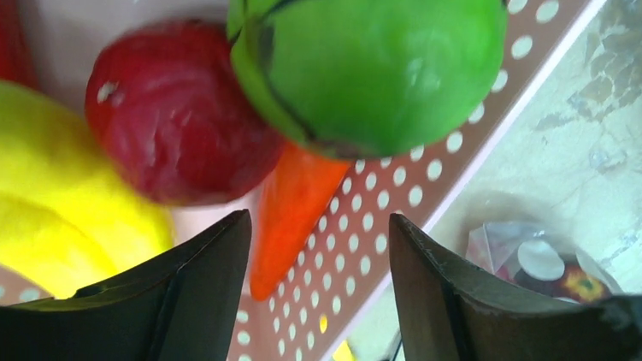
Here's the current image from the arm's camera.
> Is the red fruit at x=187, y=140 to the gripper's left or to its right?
left
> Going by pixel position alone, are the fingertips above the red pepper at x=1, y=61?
no
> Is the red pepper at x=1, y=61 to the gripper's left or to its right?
left
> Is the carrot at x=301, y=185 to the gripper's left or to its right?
left
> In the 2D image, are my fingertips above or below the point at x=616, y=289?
above
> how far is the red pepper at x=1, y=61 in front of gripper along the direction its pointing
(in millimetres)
37 millimetres
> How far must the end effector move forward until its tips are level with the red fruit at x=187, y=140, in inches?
0.2 inches
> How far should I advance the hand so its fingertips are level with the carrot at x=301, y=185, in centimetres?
3.7 centimetres
